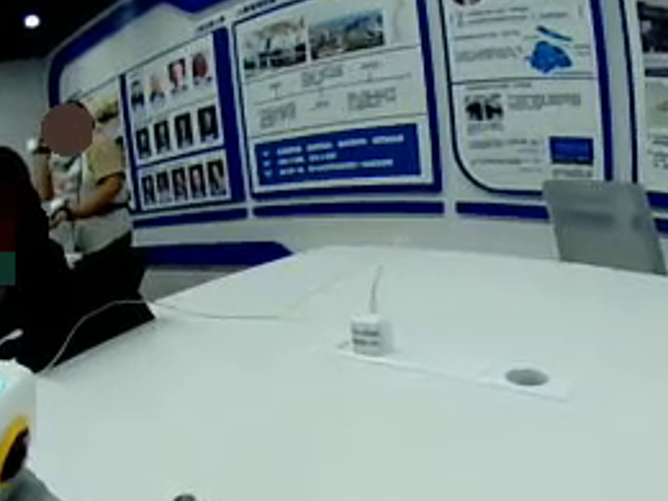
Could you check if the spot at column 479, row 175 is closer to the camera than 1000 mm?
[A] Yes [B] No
B
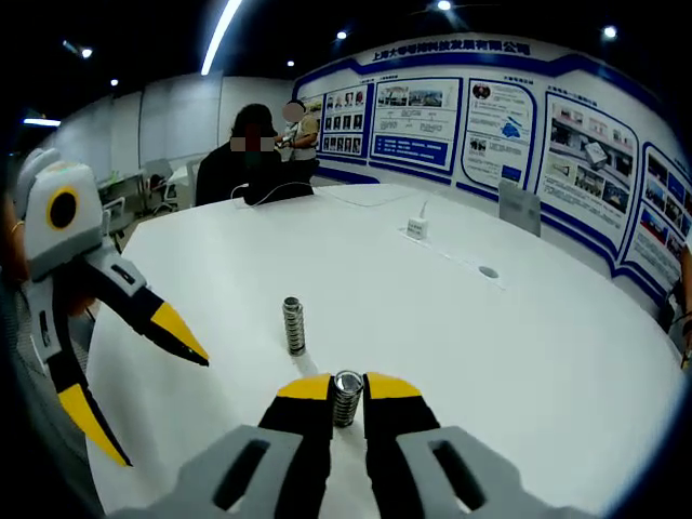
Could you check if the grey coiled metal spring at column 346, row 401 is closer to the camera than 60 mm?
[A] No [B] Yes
A
